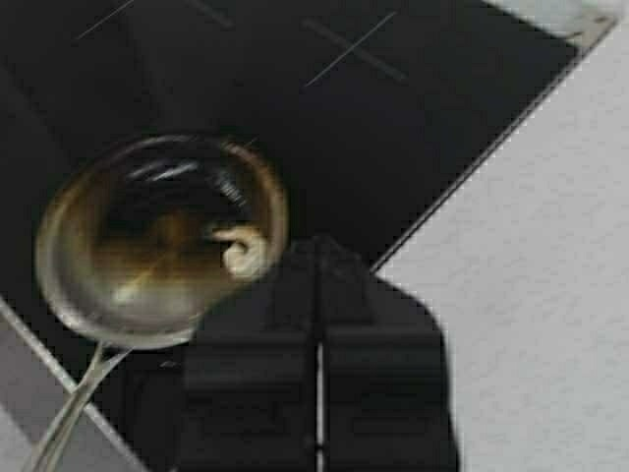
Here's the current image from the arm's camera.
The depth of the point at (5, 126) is 62 cm.
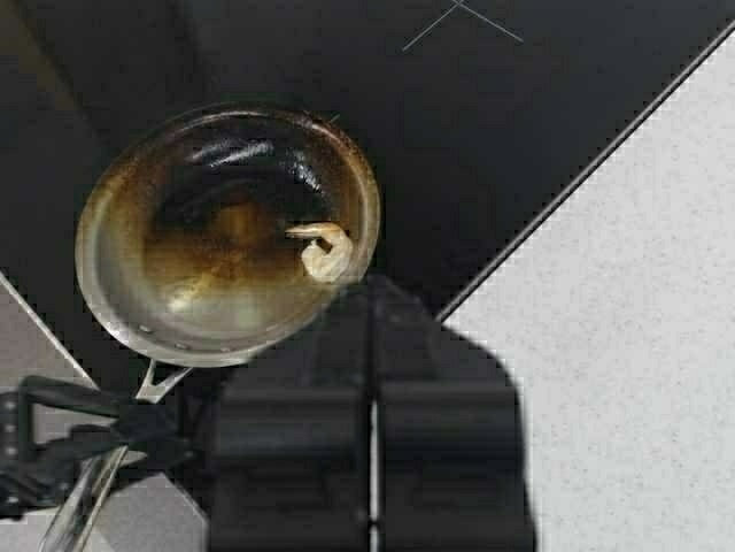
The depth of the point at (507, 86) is 57 cm.
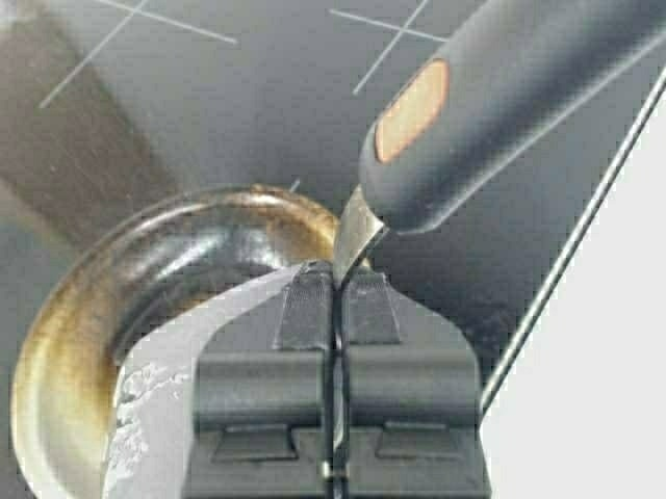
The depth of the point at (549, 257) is 37 cm.
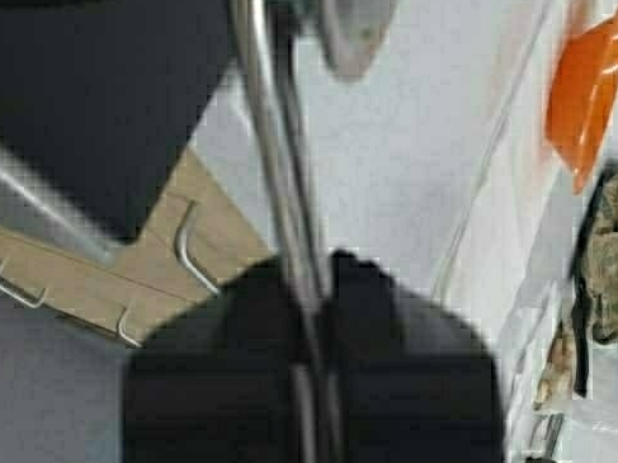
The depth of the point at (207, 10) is 24 cm.
